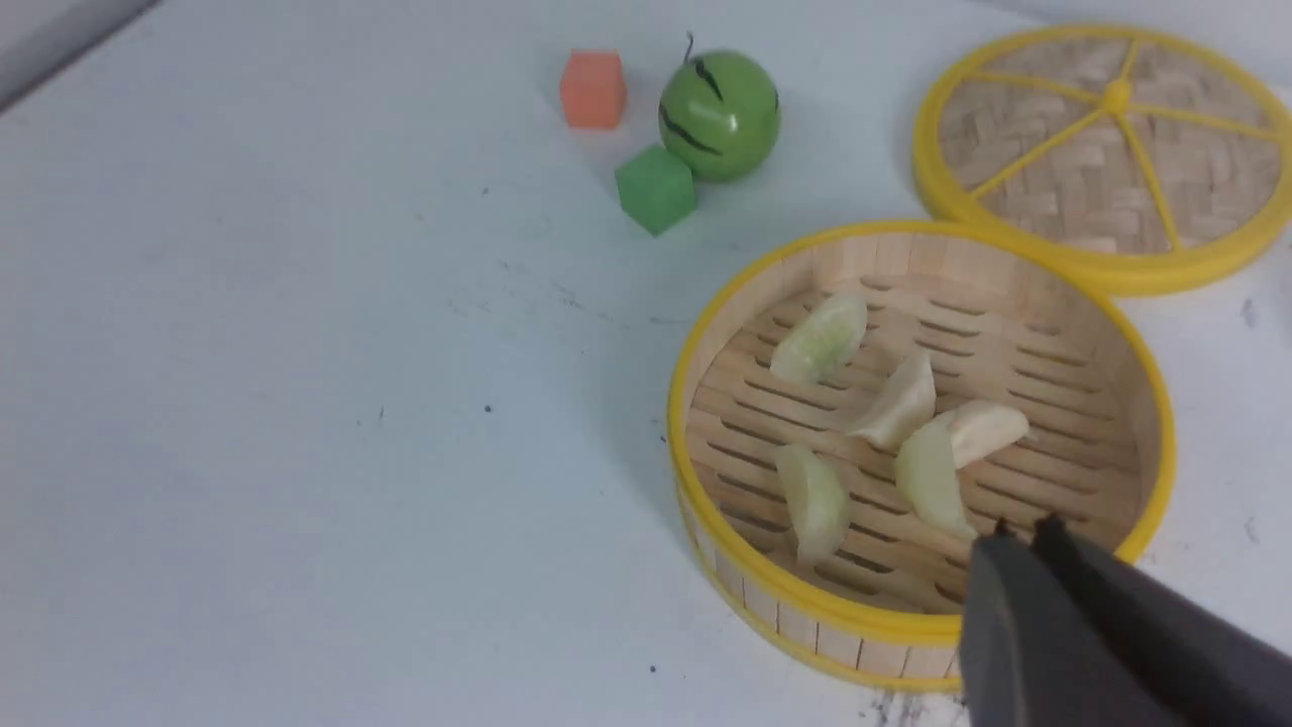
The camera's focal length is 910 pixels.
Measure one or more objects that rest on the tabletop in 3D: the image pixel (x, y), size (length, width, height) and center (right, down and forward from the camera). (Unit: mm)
- green block: [655, 188], [38, 37, 36], [6, -106, 578] mm

